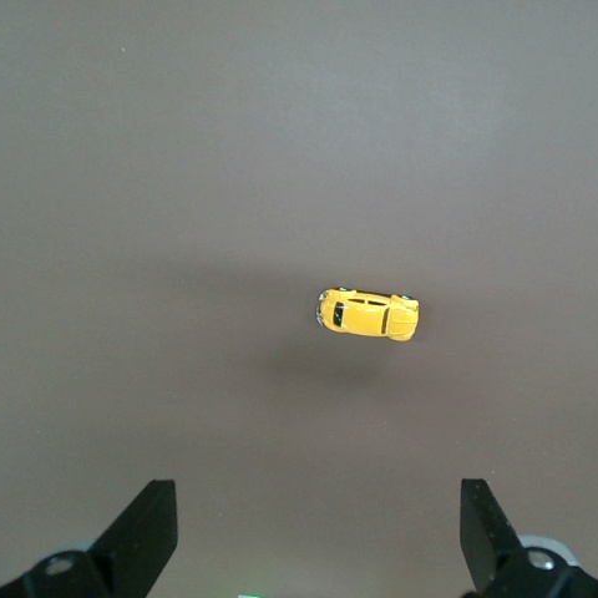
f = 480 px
Could you tell me how far to the left or right the car is from the fingers? Round it. Reply in plain English.
The horizontal offset in the image from the tool tip to the car is 3 cm to the right.
The car: how far in front of the fingers, along the direction the hand points? Round it. Reply in plain English.
The axial distance from the jaws to the car is 34 cm.
